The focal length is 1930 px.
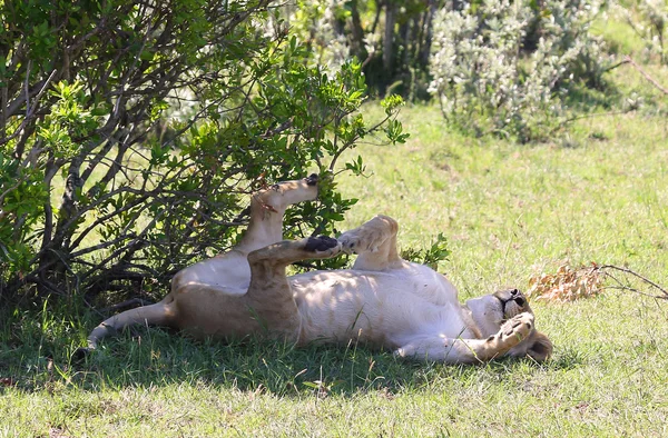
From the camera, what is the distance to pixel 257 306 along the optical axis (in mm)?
8914

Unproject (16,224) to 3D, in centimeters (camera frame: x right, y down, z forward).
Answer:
(-150, 2, 908)

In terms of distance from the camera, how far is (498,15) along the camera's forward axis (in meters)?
22.3

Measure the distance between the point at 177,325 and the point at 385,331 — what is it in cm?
102

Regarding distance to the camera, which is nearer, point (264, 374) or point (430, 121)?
point (264, 374)

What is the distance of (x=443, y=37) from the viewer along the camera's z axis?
21.7m

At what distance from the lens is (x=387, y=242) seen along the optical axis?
10047 millimetres

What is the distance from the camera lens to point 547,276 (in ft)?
38.1

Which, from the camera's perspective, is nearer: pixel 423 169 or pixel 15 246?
pixel 15 246

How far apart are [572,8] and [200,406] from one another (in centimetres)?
1493

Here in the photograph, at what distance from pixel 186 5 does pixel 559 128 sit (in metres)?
11.6

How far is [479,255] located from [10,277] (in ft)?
14.5

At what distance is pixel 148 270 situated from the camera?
1054 cm

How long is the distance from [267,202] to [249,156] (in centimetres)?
29

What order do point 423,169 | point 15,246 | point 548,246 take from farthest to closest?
point 423,169, point 548,246, point 15,246

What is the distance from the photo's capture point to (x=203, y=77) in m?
10.7

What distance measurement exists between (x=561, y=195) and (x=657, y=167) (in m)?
1.61

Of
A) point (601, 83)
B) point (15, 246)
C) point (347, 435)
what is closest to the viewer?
point (347, 435)

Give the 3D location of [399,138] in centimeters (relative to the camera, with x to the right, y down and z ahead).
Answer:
(34, -43, 1021)

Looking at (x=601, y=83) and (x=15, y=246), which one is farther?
(x=601, y=83)

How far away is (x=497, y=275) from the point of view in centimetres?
1240

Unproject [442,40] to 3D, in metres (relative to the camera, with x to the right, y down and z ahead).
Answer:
(1.21, -1.99, 21.47)

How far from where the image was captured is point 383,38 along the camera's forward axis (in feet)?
81.3
